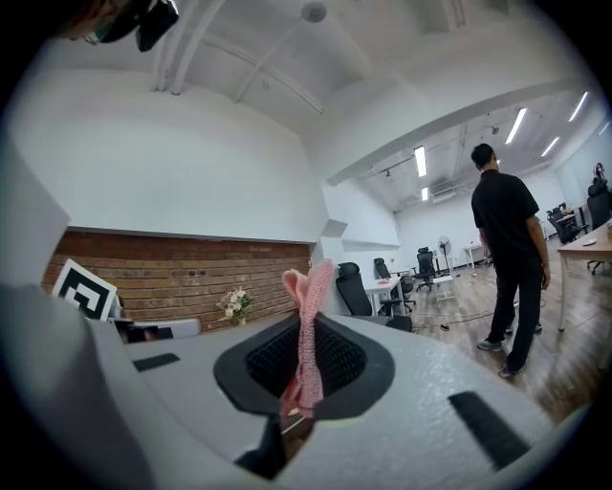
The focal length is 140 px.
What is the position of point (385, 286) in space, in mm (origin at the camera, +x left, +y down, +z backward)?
(-1037, 618, -1730)

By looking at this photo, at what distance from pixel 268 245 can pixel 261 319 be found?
0.631 m

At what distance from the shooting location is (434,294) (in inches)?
105.56

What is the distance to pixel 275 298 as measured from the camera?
3.876 ft

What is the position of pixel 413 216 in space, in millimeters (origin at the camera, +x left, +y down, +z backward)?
(-3838, -856, -4508)

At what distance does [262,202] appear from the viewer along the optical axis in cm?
117.8

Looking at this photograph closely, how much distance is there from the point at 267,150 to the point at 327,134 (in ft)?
2.779

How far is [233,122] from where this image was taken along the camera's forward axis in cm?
112.9

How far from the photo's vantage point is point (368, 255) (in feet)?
9.369

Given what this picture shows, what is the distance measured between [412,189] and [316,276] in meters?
5.323

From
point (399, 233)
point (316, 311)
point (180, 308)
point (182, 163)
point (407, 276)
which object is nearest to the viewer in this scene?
point (316, 311)

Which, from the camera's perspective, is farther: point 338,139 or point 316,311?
point 338,139

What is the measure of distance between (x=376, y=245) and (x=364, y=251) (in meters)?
0.521

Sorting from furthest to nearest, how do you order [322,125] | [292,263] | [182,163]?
[322,125] > [292,263] > [182,163]

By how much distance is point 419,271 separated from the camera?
3688 millimetres

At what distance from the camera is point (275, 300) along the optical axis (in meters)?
1.176

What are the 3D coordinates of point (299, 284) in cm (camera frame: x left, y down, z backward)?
(0.6, 3.5, -11.1)

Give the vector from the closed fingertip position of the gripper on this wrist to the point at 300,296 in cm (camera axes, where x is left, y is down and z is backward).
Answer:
(-0.1, -1.0, 0.0)

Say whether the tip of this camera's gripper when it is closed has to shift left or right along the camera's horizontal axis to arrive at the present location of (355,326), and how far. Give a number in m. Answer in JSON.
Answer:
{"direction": "right", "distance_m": 0.036}

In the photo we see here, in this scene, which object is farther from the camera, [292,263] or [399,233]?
[399,233]

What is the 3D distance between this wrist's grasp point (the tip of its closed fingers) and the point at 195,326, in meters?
0.170

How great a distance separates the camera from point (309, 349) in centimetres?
9.1

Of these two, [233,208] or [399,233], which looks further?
[399,233]

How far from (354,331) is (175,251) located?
3.631ft

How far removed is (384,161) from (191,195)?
3.423 metres

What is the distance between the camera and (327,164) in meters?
1.622

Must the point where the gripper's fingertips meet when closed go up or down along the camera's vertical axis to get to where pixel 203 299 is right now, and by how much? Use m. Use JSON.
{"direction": "down", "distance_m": 0.336}
